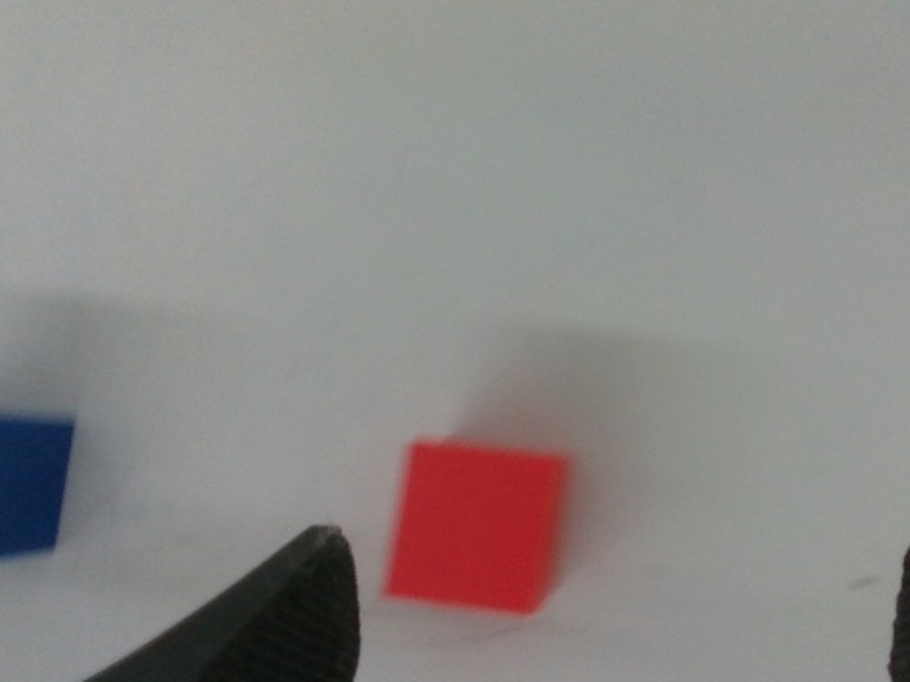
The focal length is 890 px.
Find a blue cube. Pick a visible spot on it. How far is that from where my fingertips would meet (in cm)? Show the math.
Where the fingertips would meet: at (621, 601), depth ≈ 11.9 cm
Blue cube: at (8, 485), depth ≈ 31.6 cm
Forward = object depth − fingertip depth = 31.6 − 11.9 = 19.7 cm
Right of the fingertips ≈ -20.3 cm
Down from the fingertips ≈ 1.2 cm
Total distance = √(forward² + right² + down²) = √(19.7² + (-20.3)² + 1.2²) = 28.3 cm
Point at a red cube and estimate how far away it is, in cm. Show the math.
Location: (475, 524)
Edge pixels: (468, 607), (490, 443)
Span in pixels = √((490 − 468)² + (607 − 443)²) = 165 px
True span ≈ 4.8 cm
Distance from the camera = focal length × true span / span in pixels = 890 × 4.8 / 165 = 25.9 cm
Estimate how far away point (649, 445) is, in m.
0.33
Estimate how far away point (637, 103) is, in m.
0.34
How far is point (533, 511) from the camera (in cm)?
26.1
